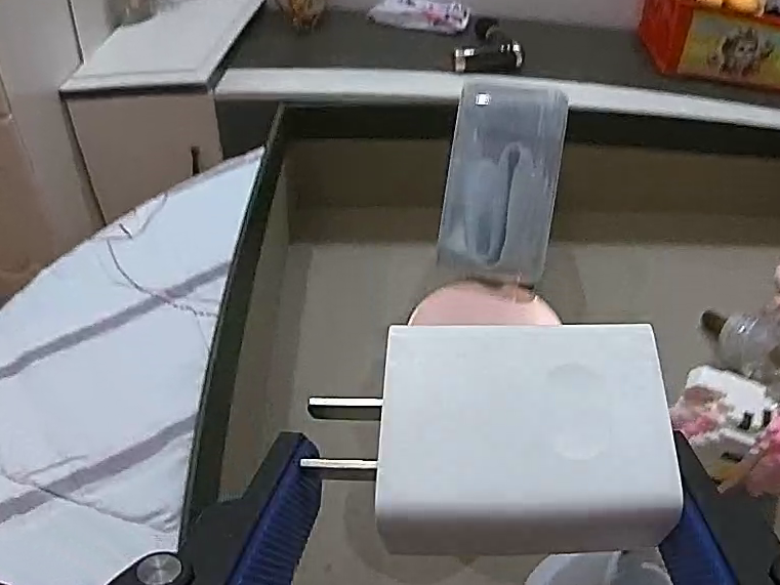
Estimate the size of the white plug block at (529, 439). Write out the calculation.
True span ~ 4.8 cm
Edges: (380, 441), (672, 438)
Span in pixels = sqrt((672 - 380)**2 + (441 - 438)**2) = 292 px
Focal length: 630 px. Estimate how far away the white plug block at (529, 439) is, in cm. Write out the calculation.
Distance from the camera = focal length * true span / span in pixels = 630 * 4.8 / 292 = 10.4 cm
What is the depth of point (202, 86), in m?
0.935
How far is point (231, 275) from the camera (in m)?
0.179
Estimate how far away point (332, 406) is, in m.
0.121
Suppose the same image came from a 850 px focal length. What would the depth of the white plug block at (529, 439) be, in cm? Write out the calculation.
Distance from the camera = focal length * true span / span in pixels = 850 * 4.8 / 292 = 14.0 cm
